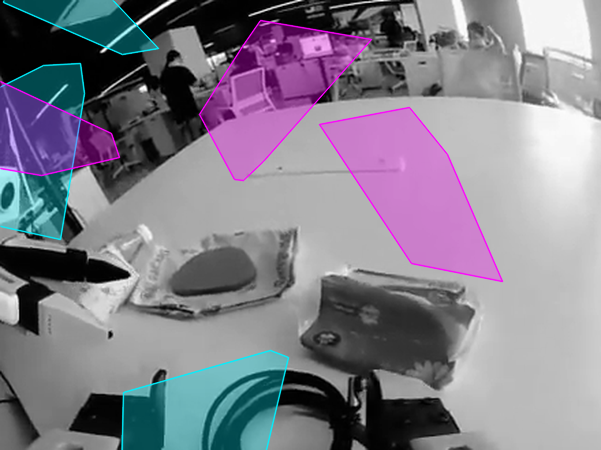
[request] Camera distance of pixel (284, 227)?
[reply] approx. 0.394 m
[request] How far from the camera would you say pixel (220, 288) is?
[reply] approx. 0.307 m
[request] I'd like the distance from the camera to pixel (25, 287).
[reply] approx. 0.119 m
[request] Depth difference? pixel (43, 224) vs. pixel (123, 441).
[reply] approx. 1.299 m
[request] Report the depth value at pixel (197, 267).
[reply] approx. 0.343 m
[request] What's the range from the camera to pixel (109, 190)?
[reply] approx. 3.605 m
